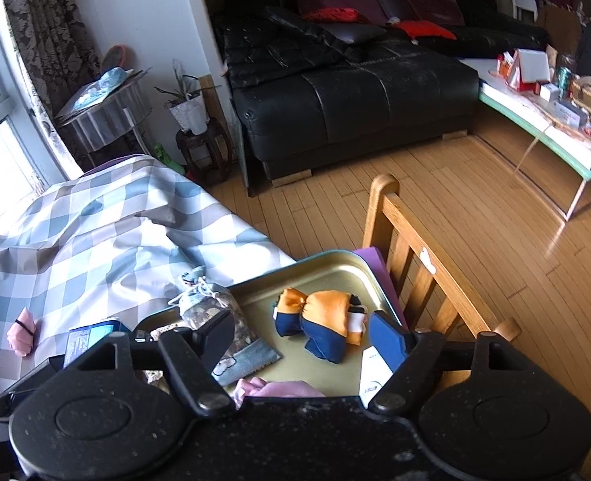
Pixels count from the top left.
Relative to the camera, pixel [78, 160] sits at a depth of 31.4in.
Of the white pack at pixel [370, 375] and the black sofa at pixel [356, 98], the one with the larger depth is the black sofa.
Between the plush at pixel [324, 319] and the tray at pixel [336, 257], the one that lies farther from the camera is the tray.
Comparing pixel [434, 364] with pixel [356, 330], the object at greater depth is pixel [356, 330].
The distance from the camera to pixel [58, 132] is 27.0in.
